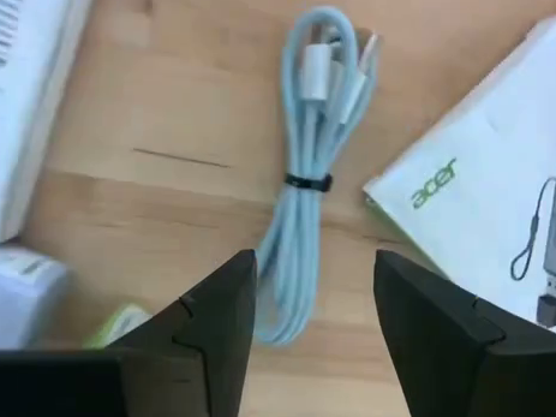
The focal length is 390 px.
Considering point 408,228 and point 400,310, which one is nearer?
point 400,310

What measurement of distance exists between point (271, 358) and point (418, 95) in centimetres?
11.9

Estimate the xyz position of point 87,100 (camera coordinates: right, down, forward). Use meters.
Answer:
(-0.065, -0.037, 0.134)

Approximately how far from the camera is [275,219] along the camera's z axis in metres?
0.137

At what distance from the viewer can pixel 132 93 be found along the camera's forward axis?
0.440 feet

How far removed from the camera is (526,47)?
127mm

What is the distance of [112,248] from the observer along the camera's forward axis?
0.148 m

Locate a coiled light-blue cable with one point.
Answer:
(310, 194)

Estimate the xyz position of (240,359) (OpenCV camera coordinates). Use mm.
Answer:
(-8, 32, 84)

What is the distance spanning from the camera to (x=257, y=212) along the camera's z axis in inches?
5.76

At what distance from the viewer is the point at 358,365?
0.167 m

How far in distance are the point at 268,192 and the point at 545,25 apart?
0.363 feet

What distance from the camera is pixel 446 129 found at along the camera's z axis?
5.20 inches

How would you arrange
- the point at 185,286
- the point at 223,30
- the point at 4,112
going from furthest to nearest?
the point at 185,286 > the point at 223,30 > the point at 4,112

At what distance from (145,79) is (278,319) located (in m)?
0.096

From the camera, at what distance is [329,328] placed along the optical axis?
161mm

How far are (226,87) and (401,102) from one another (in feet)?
0.203

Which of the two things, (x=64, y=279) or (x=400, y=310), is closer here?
(x=400, y=310)
